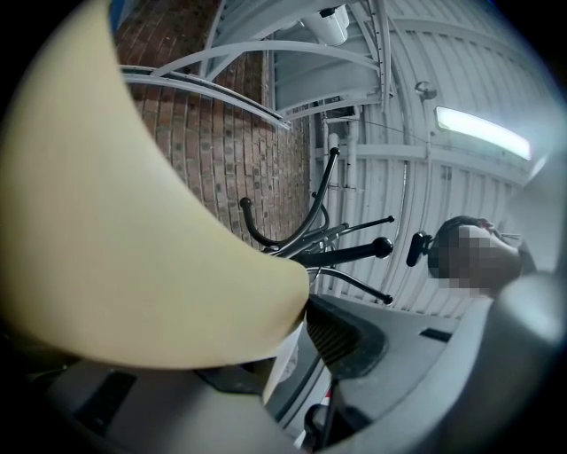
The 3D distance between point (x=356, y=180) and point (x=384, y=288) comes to 150 cm.
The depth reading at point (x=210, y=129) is 48 cm.
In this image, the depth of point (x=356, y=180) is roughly 144 cm.
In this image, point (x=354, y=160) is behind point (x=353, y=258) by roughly 92 cm.
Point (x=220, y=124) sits 51 cm from the camera.
